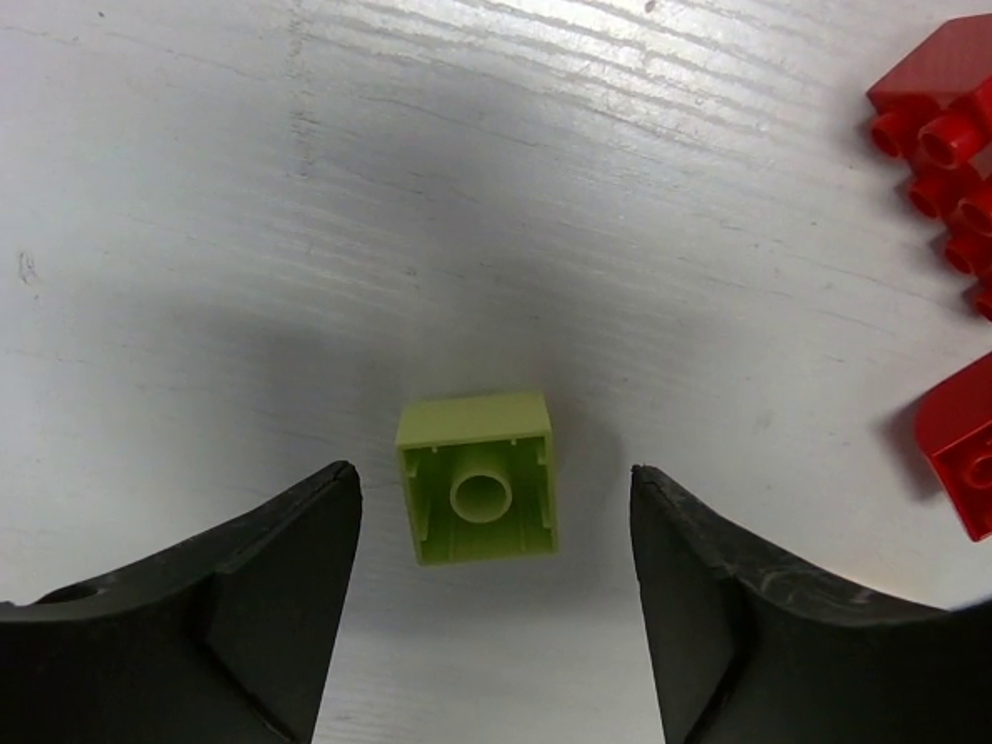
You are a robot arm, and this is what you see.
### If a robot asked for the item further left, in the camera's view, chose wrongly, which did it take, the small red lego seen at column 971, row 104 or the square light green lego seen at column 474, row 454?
the small red lego

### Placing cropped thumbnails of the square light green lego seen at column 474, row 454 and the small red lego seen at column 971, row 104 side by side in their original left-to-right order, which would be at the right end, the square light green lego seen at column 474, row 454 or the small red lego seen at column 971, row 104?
the small red lego

